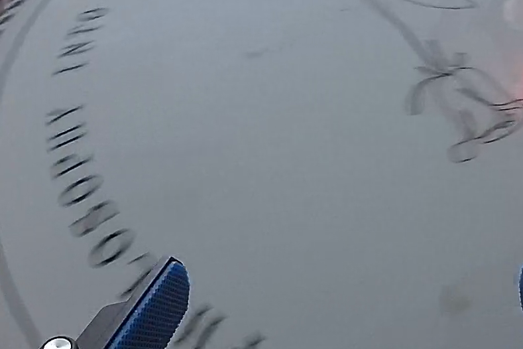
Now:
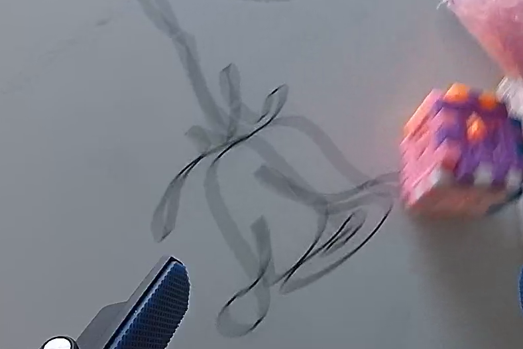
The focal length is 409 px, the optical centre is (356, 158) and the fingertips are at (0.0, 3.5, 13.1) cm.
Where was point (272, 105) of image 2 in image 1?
[459, 60]
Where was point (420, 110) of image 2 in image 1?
out of view
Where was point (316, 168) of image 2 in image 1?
[487, 90]
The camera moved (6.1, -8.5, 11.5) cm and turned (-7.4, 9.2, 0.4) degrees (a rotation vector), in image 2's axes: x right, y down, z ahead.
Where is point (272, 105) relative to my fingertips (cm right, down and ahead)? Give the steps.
Match in image 1: (459, 60)
Lens distortion: too large to triangulate
Depth ≈ 15.9 cm
Right of the camera = (x − centre x) × depth ÷ focal length = (272 − 356) × 15.9 ÷ 409 = -3.3 cm
Down from the camera = (y − centre y) × depth ÷ focal length = (105 − 158) × 15.9 ÷ 409 = -2.1 cm
From the fingertips = (right, down, depth) − fingertips = (-3.3, -2.1, 15.9) − (0.0, 3.5, 13.1) = (-3.3, -5.6, 2.8) cm
If I closed now, would that point be between the fingertips? no
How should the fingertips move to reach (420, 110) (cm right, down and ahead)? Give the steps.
Match in image 1: out of view, so can't triangulate
Depth ≈ 14.9 cm
Right of the camera = (x − centre x) × depth ÷ focal length = (420 − 356) × 14.9 ÷ 409 = 2.3 cm
Down from the camera = (y − centre y) × depth ÷ focal length = (110 − 158) × 14.9 ÷ 409 = -1.7 cm
From the fingertips = (right, down, depth) − fingertips = (2.3, -1.7, 14.9) − (0.0, 3.5, 13.1) = (2.3, -5.2, 1.8) cm
If I closed now, would that point be between the fingertips? no
